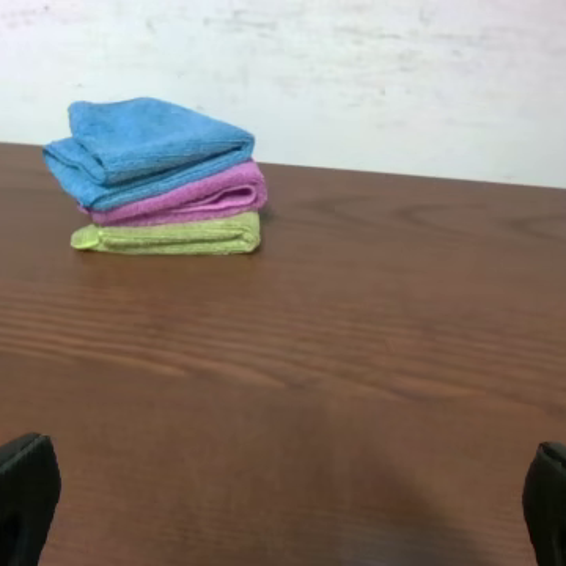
Q: How far does the arm still need to advance before the fingertips are even with the green cloth located at column 219, row 236? No need to be exact.
A: 13 inches
Q: How far ahead of your fingertips is the purple cloth located at column 227, row 194, counting only the way the gripper faces? No need to be exact.
A: 14 inches
Q: Does the end effector have to travel left to line up with the purple cloth located at column 227, row 194? True or false?
A: true
